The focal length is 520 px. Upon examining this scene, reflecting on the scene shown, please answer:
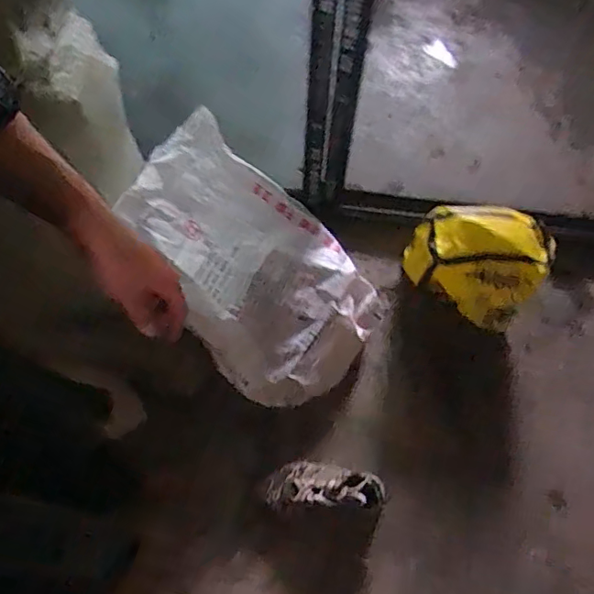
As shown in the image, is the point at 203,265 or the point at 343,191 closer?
the point at 203,265

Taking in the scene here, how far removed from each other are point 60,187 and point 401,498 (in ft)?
3.452

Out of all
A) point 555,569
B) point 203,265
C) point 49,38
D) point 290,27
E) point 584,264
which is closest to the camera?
point 49,38

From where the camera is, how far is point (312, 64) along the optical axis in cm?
96.7

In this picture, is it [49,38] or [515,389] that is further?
[515,389]

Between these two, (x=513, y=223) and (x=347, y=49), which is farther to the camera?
(x=513, y=223)

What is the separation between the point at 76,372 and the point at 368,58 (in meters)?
1.160

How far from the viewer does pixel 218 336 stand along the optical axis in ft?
3.248

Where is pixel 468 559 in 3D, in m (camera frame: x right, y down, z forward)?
(0.377, 0.577, 1.149)

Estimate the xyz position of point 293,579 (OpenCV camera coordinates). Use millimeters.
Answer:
(-6, 571, 1056)

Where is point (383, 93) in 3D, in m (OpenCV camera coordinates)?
(0.254, -0.595, 1.534)

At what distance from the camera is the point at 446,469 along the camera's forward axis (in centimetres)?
121.8

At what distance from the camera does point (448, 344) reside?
49.26 inches

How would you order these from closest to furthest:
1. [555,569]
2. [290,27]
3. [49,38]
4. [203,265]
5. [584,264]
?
1. [49,38]
2. [290,27]
3. [203,265]
4. [555,569]
5. [584,264]

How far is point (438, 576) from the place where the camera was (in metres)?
1.136

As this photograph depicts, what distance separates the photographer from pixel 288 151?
1168 mm

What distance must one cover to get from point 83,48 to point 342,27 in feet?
1.360

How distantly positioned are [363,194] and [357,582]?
85.5 centimetres

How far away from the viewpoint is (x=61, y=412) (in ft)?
3.435

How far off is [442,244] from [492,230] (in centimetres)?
11.2

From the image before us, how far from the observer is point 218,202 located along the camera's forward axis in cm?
108.1

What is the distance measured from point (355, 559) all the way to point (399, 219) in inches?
30.34

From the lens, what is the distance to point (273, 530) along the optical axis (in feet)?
3.555
